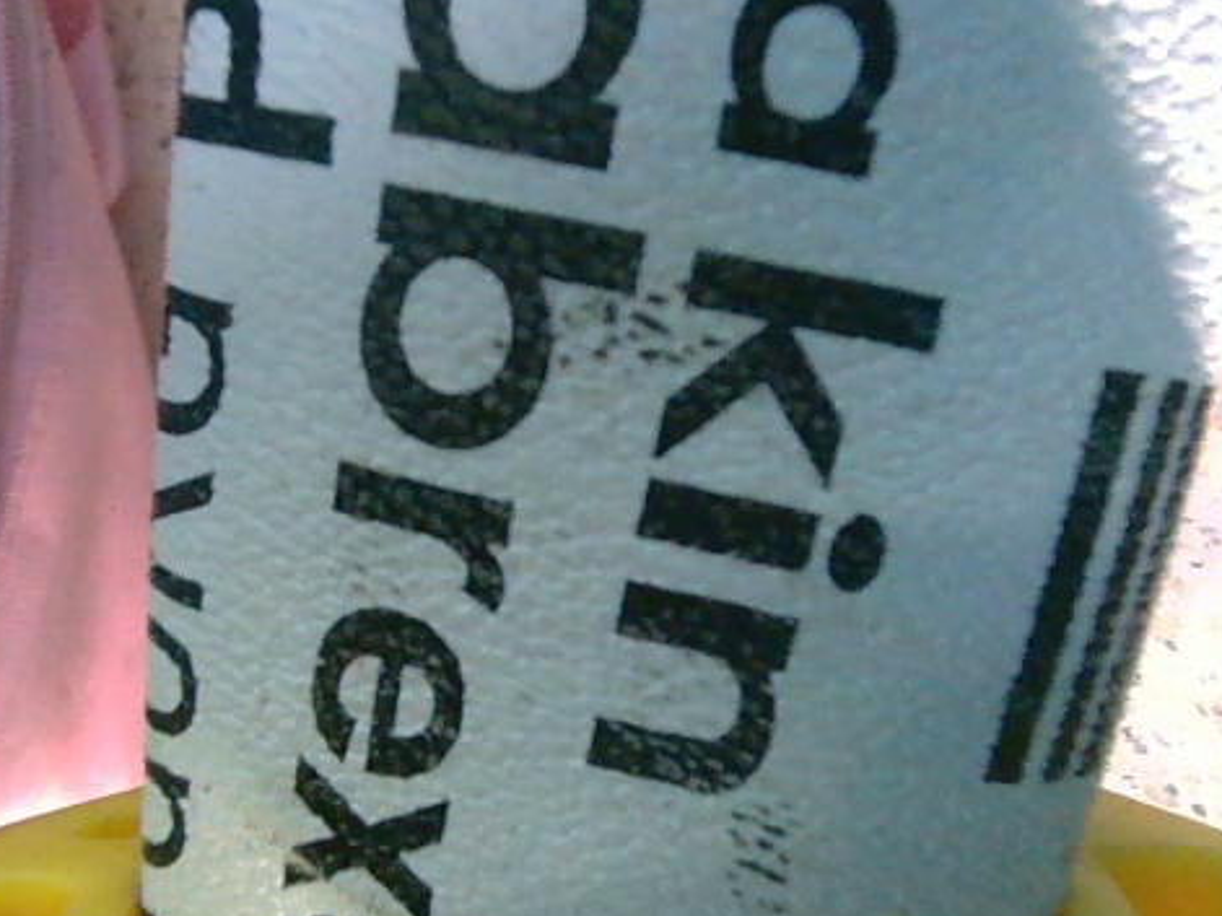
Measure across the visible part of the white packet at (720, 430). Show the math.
Real span ≈ 5.7 cm
Endpoints: (162, 430), (1205, 430)
Apparent span = 1205 − 162 = 1043 px
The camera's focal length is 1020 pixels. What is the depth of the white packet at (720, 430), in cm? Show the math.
Distance = focal length × real span ÷ apparent span = 1020 × 5.7 ÷ 1043 = 5.6 cm
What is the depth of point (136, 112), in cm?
22.1
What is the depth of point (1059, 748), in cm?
5.5
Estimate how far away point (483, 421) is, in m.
0.06
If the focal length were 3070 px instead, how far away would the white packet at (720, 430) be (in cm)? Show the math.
Distance = focal length × real span ÷ apparent span = 3070 × 5.7 ÷ 1043 = 16.8 cm
